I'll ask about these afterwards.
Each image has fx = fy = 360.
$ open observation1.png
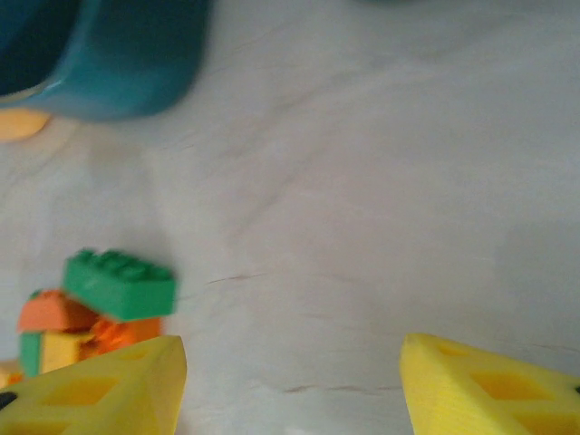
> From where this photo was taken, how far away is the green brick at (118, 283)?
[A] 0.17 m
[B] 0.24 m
A
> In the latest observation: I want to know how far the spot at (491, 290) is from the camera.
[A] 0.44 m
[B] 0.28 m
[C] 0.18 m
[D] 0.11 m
D
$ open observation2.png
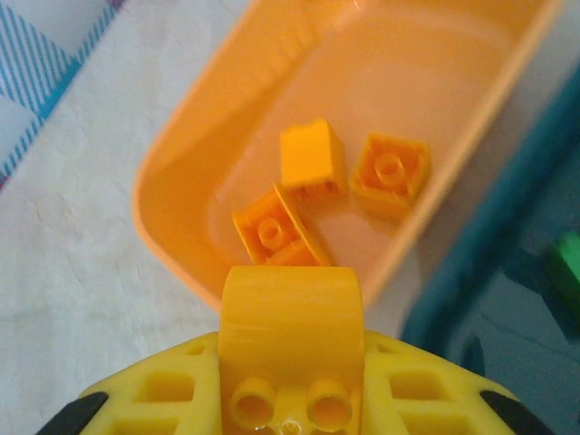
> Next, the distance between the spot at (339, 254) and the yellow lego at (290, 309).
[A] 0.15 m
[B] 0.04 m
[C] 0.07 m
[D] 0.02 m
A
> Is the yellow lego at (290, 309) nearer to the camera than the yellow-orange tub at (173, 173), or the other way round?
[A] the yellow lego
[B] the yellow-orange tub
A
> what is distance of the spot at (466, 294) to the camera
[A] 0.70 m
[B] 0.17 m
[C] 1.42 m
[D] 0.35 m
B
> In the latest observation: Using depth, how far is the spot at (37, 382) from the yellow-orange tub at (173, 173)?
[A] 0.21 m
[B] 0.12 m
A
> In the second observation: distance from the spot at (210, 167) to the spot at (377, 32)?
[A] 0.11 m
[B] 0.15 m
B
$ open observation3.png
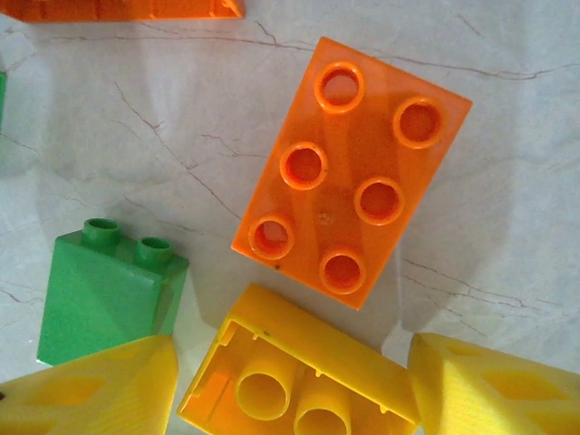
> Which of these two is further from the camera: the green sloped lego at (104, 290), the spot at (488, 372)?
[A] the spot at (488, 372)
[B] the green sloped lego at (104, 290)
B
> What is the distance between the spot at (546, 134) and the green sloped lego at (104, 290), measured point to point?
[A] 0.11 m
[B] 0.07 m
A
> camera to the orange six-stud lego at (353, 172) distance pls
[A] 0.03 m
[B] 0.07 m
B
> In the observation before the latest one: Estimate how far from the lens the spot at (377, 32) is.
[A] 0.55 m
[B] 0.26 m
B
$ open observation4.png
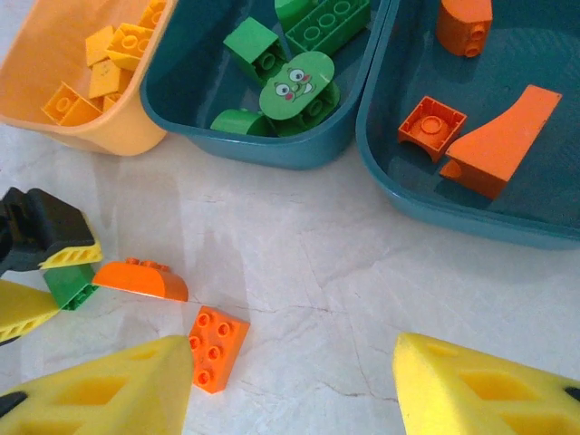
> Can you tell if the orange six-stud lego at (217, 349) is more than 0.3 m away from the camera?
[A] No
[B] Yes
A
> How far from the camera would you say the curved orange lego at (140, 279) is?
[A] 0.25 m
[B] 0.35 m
A
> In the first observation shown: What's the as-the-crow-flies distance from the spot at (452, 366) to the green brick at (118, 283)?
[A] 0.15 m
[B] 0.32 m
A
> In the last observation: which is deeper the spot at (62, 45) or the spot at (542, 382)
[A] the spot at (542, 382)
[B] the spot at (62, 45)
B
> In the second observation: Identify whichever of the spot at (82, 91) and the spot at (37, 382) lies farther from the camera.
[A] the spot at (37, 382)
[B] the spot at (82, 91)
B
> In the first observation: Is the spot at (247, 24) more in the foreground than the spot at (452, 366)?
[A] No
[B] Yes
A
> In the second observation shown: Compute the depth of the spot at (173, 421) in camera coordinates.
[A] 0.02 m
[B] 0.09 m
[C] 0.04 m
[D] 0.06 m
D
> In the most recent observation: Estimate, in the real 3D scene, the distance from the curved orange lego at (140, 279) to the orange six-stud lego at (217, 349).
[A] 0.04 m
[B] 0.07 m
B
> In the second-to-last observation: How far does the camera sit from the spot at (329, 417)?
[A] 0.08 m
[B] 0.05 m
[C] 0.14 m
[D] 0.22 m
A
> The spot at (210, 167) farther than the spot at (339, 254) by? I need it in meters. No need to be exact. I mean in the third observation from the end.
0.04 m
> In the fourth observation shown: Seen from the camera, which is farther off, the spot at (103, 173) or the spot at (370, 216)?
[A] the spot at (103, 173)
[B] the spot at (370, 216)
A
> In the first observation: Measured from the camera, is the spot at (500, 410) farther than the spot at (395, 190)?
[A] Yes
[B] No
B
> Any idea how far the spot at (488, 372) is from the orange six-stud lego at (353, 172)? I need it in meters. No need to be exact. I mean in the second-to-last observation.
0.05 m
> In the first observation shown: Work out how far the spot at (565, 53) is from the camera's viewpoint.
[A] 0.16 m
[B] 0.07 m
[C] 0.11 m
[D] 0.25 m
C
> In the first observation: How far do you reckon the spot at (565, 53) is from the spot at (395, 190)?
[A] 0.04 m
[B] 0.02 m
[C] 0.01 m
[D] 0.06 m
D
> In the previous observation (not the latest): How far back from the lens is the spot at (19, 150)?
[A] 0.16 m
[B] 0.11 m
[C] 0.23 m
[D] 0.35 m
B
